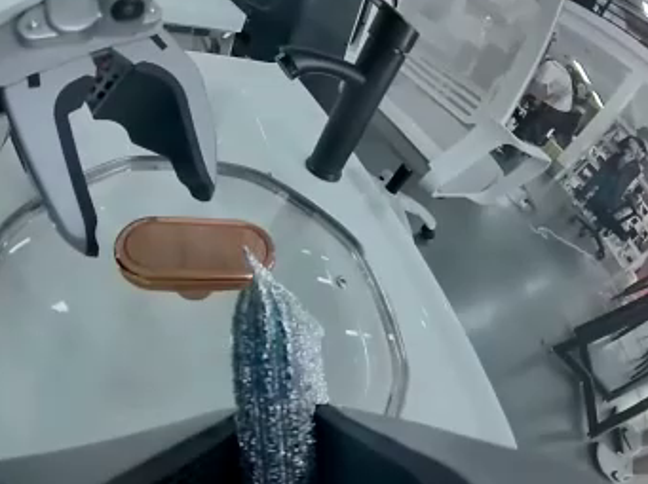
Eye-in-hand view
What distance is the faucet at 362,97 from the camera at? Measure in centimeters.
approximately 24.8 centimeters
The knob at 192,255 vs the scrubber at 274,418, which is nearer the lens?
the scrubber
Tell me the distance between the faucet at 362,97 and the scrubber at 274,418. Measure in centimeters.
approximately 27.9 centimeters
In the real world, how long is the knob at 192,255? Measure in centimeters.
approximately 7.4 centimeters
